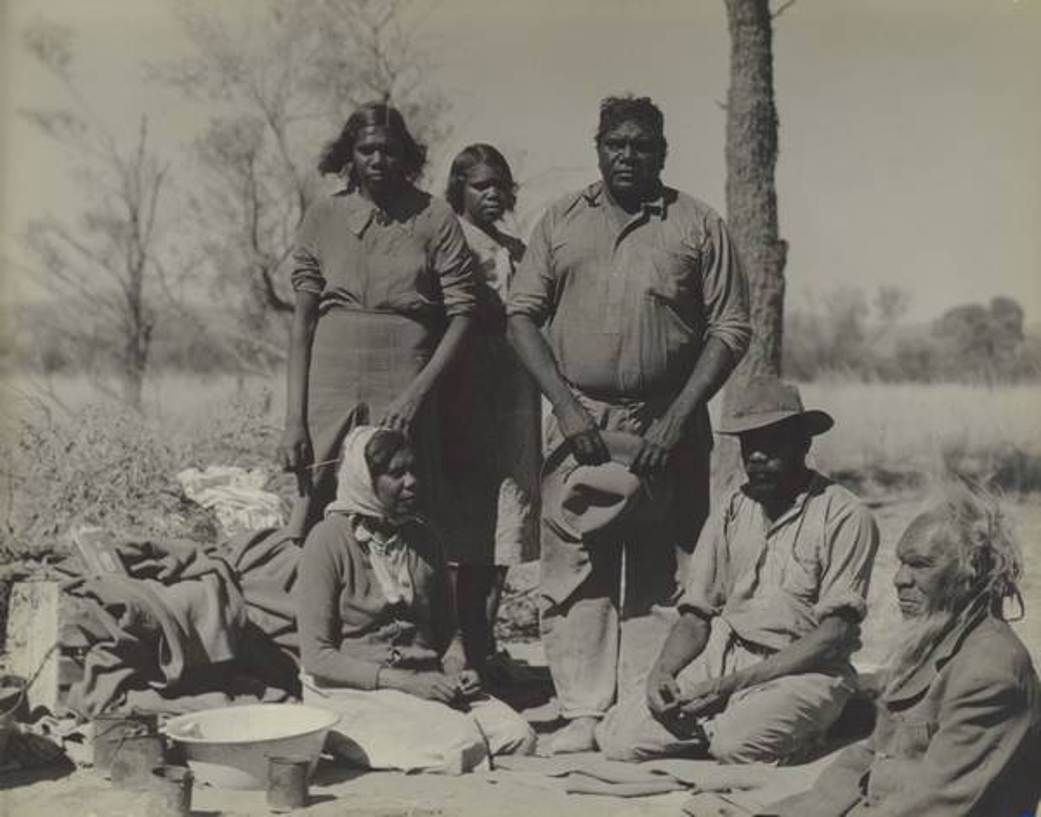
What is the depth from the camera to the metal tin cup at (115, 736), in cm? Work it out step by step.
Edges: (91, 732), (157, 732)
Actual span parallel to the image plane ≈ 23.0 cm
Span in pixels = 157 − 91 = 66 px
Focal length ≈ 1490 px
Depth = focal length × actual span / span in pixels = 1490 × 23.0 / 66 = 519.2 cm
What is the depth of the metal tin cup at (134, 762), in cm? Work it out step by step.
Edges: (139, 735), (139, 790)
Actual span parallel to the image plane ≈ 18.4 cm
Span in pixels = 790 − 735 = 55 px
Depth = focal length × actual span / span in pixels = 1490 × 18.4 / 55 = 498.5 cm
